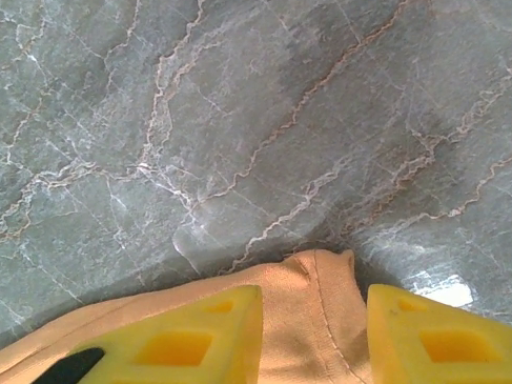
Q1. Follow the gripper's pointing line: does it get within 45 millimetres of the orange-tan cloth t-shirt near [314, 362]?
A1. yes

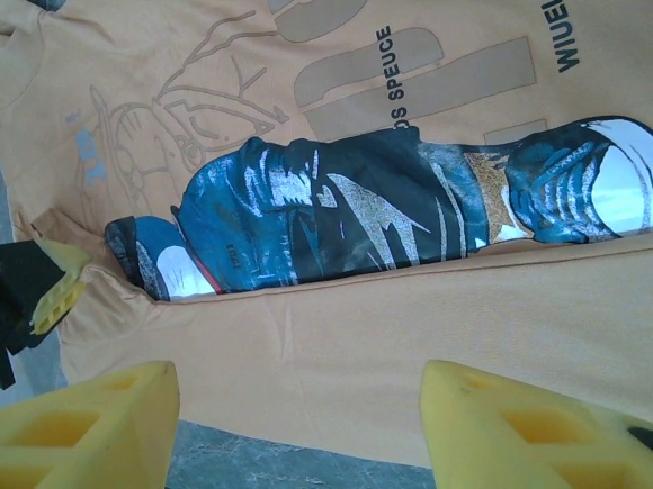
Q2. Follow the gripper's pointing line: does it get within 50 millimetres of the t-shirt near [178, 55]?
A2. no

